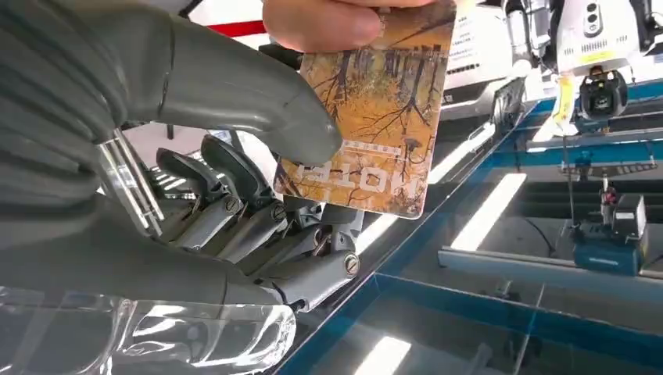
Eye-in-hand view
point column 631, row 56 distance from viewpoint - 145 centimetres
